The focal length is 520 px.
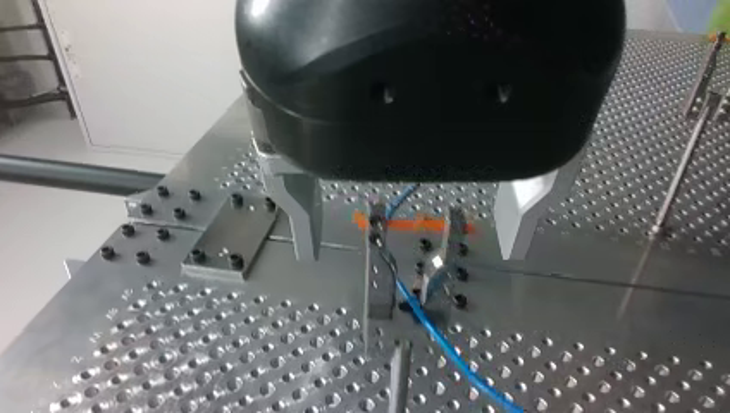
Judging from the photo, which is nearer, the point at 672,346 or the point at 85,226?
the point at 672,346

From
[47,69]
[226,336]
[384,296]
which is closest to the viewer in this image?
[384,296]

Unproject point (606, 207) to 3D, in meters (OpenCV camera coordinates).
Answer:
(0.216, -0.014, 0.481)

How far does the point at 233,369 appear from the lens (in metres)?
0.326

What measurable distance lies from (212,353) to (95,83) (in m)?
1.713

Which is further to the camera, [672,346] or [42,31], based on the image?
[42,31]

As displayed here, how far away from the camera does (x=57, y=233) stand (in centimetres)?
156.3

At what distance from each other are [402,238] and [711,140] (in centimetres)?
41.0

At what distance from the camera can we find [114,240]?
425 mm

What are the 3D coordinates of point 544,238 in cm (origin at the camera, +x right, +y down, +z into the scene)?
(14.7, 1.3, 44.2)

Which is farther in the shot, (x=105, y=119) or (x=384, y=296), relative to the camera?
(x=105, y=119)

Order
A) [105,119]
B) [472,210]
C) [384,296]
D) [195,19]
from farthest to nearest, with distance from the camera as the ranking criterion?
[105,119] > [195,19] > [472,210] > [384,296]

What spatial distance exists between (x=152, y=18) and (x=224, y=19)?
0.750 feet

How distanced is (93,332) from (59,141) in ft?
6.394

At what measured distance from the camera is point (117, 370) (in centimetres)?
32.3

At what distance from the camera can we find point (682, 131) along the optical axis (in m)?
0.612

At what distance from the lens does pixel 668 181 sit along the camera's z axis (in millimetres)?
522

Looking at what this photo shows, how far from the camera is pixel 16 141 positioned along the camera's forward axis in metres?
1.978

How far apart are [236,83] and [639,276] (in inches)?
58.71

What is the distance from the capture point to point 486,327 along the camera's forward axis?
14.10 inches

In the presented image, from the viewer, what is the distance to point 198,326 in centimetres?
35.6

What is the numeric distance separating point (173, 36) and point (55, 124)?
0.834 m

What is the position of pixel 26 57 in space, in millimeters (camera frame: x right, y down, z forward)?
(-1294, -621, 1965)
